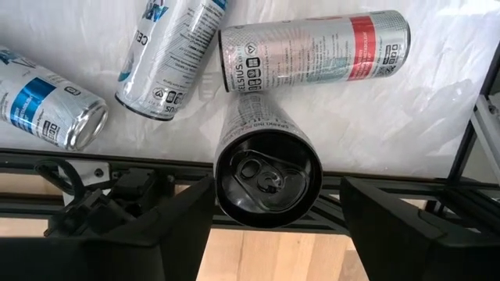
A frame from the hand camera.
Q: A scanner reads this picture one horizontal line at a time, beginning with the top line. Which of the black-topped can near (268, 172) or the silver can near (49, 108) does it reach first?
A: the silver can
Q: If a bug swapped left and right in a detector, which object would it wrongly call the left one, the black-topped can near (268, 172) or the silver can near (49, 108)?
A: the black-topped can
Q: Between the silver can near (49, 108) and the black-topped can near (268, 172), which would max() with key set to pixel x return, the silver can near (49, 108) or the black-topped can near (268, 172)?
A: the black-topped can
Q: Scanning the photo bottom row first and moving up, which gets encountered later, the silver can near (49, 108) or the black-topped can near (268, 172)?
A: the silver can
